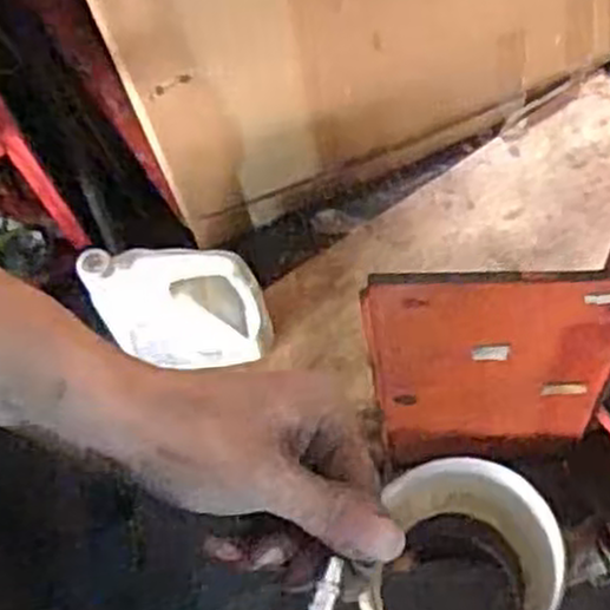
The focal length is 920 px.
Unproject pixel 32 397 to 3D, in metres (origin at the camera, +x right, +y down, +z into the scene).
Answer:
(-0.106, 0.036, 0.386)

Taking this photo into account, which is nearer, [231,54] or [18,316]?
[18,316]

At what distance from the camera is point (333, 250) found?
1.661 m

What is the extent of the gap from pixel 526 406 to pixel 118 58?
0.738m

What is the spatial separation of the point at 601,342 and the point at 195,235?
2.957 feet

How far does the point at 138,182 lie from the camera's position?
5.280 feet

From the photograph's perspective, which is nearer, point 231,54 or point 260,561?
point 260,561

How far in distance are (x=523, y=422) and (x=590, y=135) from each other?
799mm

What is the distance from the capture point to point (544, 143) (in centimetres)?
173.1

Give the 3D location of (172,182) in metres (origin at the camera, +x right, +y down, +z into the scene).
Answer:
(-0.216, -0.207, 1.588)

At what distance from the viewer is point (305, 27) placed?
1488 mm

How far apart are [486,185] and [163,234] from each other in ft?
1.945

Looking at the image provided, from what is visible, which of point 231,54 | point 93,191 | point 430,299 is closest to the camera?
point 430,299

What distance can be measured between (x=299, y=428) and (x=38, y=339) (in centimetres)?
10.8

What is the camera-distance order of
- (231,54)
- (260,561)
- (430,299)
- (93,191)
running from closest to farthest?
(260,561) → (430,299) → (231,54) → (93,191)

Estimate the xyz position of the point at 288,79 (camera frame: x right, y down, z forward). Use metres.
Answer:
(-0.024, -0.357, 1.466)

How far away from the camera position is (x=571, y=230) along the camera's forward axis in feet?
5.269

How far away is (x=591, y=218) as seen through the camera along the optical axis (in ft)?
5.297

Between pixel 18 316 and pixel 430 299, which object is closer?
pixel 18 316

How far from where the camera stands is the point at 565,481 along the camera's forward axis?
136.5cm

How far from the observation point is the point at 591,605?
53.77 inches

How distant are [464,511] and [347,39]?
0.802 m

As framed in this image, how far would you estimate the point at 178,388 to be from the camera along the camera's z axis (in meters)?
0.381
